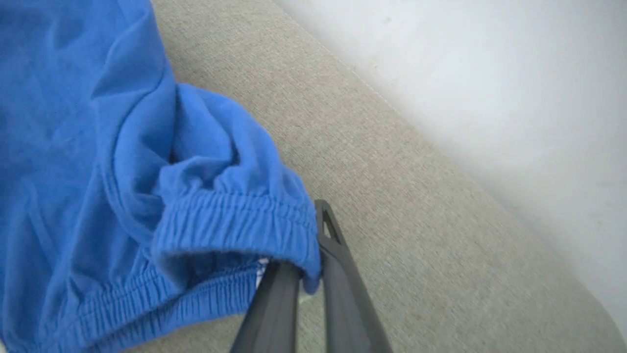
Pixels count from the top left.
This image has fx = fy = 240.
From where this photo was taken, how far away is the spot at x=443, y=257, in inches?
8 inches
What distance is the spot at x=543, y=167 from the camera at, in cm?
25 centimetres
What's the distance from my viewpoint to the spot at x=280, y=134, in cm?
21 centimetres
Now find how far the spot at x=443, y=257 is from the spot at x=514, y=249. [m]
0.09 metres
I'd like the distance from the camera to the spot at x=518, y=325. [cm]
20 centimetres
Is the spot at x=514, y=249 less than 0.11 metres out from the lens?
No
